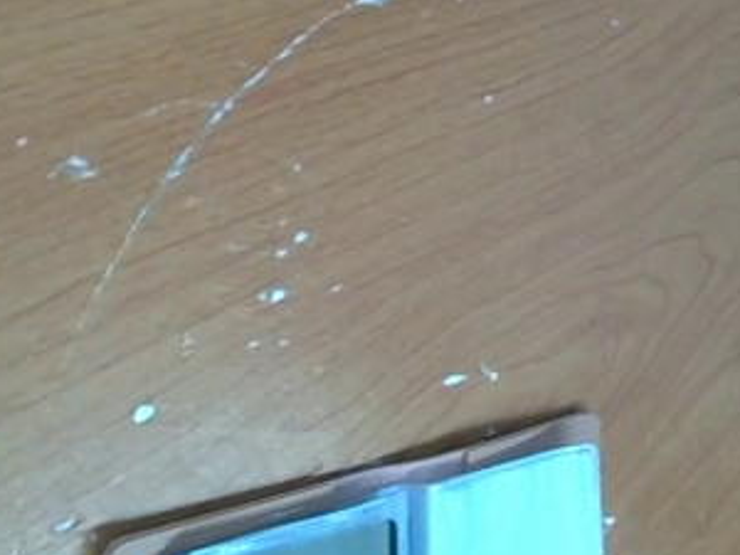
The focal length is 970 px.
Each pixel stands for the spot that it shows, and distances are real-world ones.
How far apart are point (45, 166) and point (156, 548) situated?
0.279ft

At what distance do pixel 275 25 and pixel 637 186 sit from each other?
0.473 feet

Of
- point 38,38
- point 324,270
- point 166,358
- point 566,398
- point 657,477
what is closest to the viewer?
point 38,38

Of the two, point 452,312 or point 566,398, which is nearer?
point 452,312

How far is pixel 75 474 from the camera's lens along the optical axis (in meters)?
0.209

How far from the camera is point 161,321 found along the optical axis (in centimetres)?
21.8

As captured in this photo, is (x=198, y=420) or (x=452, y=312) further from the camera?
(x=452, y=312)

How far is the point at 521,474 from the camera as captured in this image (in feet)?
0.896

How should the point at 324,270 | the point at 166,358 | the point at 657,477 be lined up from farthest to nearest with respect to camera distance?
the point at 657,477 → the point at 324,270 → the point at 166,358

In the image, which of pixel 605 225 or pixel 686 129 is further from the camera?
pixel 686 129

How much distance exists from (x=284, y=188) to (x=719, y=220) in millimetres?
183

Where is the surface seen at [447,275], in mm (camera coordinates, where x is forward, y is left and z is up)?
(268, -22, 1)

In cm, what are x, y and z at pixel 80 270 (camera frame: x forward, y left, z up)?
(20.6, 6.1, 0.2)

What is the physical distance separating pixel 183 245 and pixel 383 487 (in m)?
0.083

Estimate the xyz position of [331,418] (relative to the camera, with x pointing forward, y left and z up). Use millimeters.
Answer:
(248, 9, -34)

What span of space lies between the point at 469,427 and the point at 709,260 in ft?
0.403

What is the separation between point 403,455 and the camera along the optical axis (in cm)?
26.3

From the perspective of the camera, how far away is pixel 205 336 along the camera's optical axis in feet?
0.738

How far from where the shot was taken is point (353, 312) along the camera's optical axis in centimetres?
25.0

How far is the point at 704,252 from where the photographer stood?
33.9 cm

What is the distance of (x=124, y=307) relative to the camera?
21.3 centimetres

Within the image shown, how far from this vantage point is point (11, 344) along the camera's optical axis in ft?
0.652

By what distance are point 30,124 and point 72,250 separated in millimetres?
28
